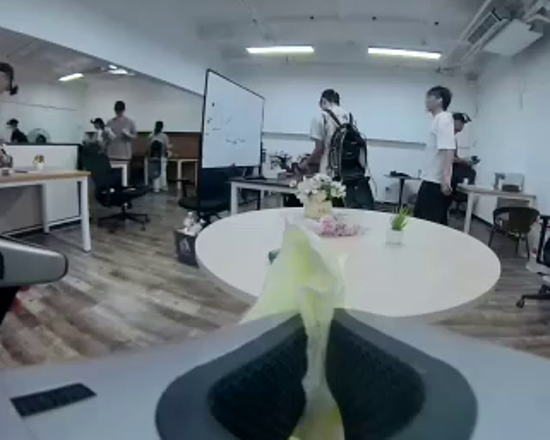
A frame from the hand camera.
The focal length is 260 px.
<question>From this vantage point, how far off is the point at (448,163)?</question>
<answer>197 cm</answer>
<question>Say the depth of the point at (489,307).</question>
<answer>162 cm</answer>
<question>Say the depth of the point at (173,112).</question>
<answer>511 cm</answer>
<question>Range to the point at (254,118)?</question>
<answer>315 cm</answer>
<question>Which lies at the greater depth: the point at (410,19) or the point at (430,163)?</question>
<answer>The point at (410,19)</answer>
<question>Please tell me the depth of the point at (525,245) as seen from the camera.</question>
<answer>244 cm</answer>
